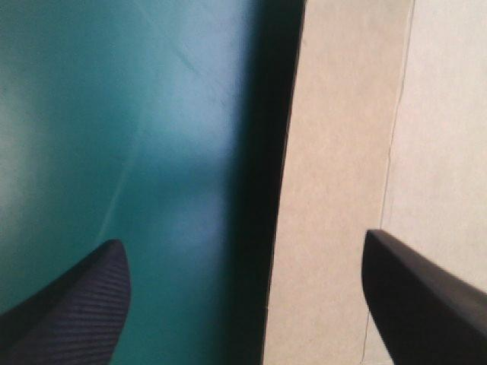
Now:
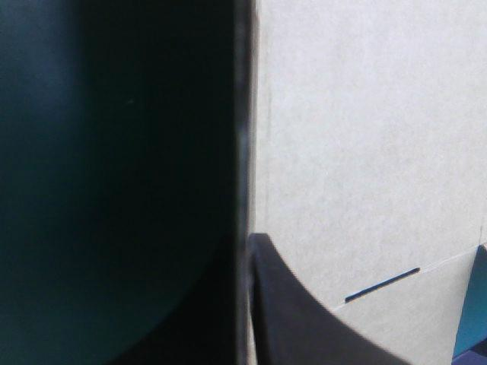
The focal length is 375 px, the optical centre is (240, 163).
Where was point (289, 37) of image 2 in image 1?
[401, 178]
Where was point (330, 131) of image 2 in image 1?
[425, 235]
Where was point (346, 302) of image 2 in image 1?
out of view
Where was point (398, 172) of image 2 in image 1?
[476, 271]
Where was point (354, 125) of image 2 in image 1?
[442, 233]
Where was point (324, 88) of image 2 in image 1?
[422, 208]
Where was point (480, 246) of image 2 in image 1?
out of view
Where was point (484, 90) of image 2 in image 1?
out of view
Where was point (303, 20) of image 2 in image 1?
[410, 170]
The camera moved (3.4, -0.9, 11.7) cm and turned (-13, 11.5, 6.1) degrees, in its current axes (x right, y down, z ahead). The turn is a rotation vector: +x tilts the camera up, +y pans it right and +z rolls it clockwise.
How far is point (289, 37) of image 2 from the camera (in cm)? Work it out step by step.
Match in image 1: (401, 178)
Lens distortion: small
Corrected for the turn = (401, 178) rotated by (13, -11.5, -6.1) degrees = (316, 81)
Shift in y = 81 - 37 = 44 px
Pixels from centre = 81 - 163 = -82 px
Depth = (focal length * move down - pixels from centre * move ahead) / shift = (375 * (-0.9) - (-82) * 11.7) / 44 = (-337.5 - (-959.4)) / 44 = 621.9 / 44 = 14.1 cm
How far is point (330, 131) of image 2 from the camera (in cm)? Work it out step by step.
Match in image 1: (425, 235)
Lens distortion: small
Corrected for the turn = (425, 235) rotated by (13, -11.5, -6.1) degrees = (339, 132)
Shift in x = 339 - 330 = 9 px, too small to triangulate
Depth ≈ 16.6 cm
